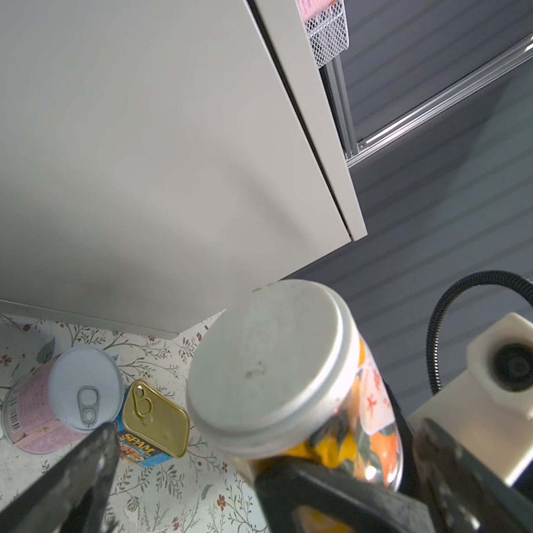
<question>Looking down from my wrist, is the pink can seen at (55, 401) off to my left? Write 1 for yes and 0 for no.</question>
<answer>1</answer>
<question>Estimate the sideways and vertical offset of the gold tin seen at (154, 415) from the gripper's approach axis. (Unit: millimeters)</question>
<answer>124 mm left and 209 mm down</answer>
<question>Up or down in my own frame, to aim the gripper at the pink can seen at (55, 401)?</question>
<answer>down</answer>
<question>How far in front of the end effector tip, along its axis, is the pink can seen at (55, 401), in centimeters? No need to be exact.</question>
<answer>roughly 11 cm</answer>
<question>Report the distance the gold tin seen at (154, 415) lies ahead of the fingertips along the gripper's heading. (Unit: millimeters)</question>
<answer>roughly 175 mm</answer>
